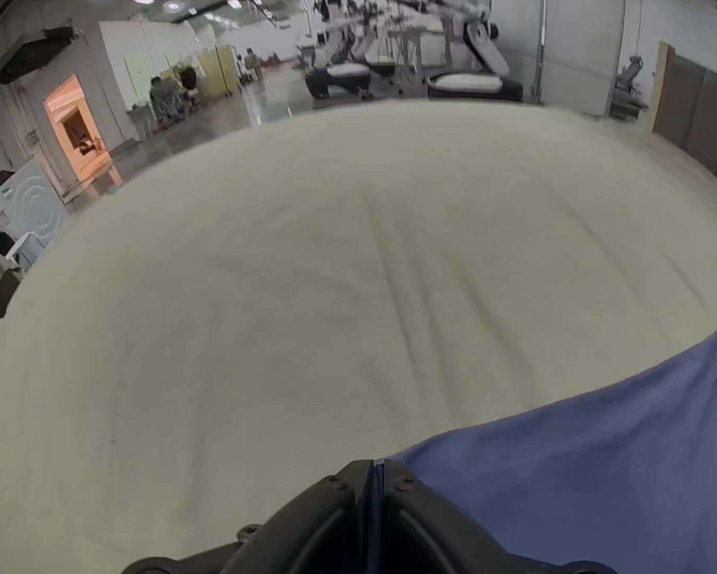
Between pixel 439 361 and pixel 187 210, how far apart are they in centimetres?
37.6

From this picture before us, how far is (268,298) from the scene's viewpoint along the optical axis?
0.213 metres

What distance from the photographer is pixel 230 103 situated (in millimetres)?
4877

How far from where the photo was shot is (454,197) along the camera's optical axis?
11.09 inches

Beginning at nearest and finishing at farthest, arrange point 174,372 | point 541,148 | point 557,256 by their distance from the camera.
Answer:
1. point 174,372
2. point 557,256
3. point 541,148

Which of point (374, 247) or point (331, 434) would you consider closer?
point (331, 434)

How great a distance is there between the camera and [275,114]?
3220mm

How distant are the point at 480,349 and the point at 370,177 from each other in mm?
240

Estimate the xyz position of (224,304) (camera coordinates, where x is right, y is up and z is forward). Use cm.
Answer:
(-10.3, -1.1, 21.6)

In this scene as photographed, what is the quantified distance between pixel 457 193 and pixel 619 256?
0.171 m

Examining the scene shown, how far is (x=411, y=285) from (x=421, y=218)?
85mm

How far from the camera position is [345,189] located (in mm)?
316

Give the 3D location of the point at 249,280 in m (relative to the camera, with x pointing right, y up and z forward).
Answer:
(-0.087, 0.007, 0.230)

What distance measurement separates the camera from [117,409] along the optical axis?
162 millimetres

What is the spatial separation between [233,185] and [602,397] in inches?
17.91

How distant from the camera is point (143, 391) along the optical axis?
170 millimetres

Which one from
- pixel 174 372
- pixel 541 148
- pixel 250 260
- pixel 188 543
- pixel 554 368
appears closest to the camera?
pixel 188 543

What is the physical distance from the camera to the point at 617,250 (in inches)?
8.29

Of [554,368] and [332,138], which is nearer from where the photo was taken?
[554,368]

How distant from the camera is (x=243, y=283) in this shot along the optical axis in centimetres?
22.9

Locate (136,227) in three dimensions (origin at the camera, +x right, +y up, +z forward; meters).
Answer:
(-0.336, 0.103, 0.374)

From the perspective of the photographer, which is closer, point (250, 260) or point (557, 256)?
point (557, 256)

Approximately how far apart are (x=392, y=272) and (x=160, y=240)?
0.956ft
